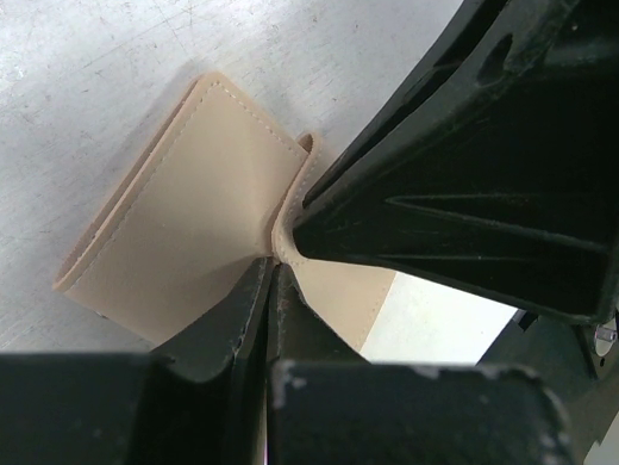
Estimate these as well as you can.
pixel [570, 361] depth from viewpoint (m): 0.311
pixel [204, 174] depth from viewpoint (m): 0.137
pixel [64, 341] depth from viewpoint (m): 0.133
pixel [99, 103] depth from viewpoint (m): 0.129
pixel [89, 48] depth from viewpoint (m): 0.125
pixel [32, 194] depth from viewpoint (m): 0.123
